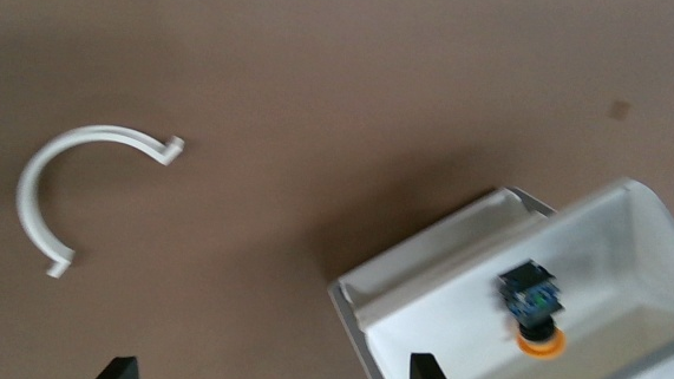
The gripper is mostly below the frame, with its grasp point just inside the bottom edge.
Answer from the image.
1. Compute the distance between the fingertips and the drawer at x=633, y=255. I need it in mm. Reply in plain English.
That's about 389 mm.
